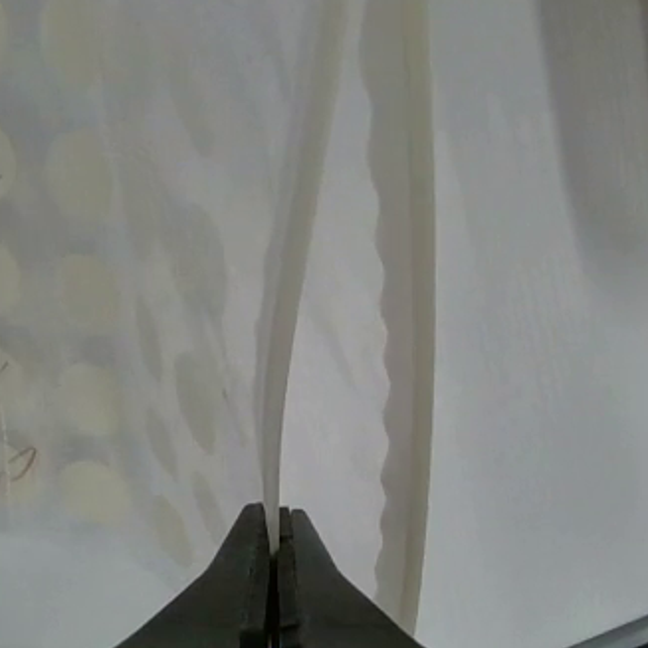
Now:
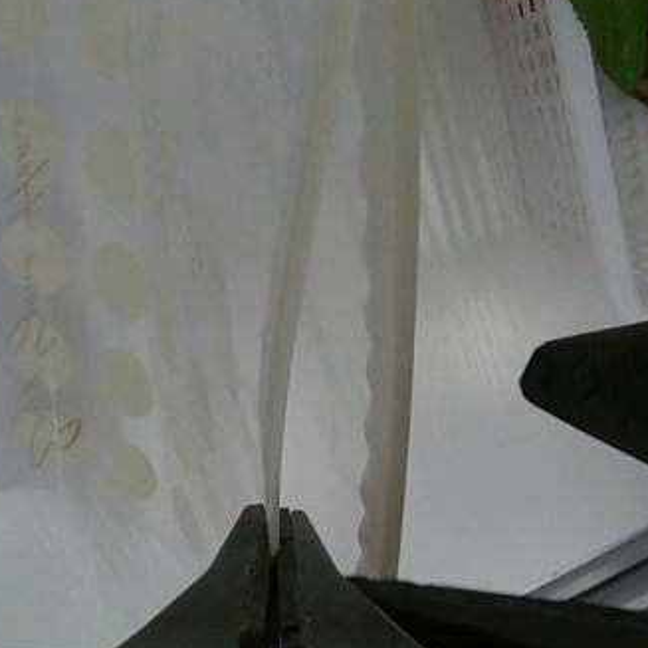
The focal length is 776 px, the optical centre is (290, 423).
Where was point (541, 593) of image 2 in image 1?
[634, 629]
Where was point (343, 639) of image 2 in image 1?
on the gripper
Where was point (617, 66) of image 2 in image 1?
out of view
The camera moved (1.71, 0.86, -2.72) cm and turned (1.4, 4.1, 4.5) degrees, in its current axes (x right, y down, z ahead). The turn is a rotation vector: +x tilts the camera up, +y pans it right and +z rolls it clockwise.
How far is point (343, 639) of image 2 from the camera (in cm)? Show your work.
In image 1: it moves with the camera, so can't triangulate
Estimated depth ≈ 8.5 cm
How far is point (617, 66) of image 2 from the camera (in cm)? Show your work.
In image 1: out of view, so can't triangulate
Estimated depth ≈ 28.5 cm
